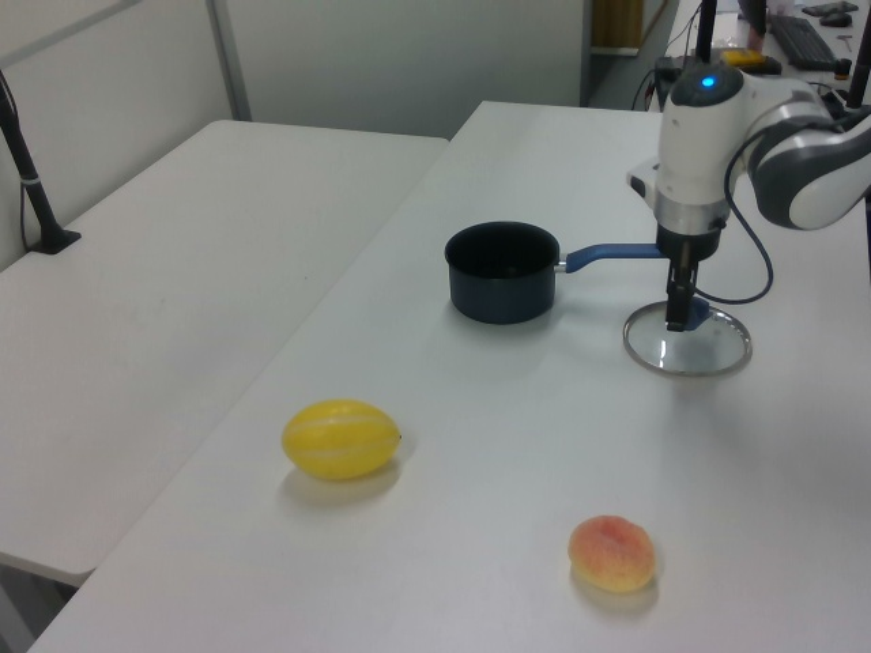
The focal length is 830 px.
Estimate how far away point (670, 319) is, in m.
1.034
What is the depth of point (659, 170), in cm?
94.2
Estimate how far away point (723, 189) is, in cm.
91.4
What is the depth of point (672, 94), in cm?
86.5
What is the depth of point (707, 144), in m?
0.858
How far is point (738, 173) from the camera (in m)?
0.923
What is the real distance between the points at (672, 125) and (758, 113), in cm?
8.9
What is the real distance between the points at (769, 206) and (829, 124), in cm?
10.2
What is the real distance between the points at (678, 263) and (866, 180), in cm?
24.6
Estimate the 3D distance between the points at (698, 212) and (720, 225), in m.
0.033
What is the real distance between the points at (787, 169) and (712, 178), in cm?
9.5
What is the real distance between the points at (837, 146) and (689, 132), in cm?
14.0
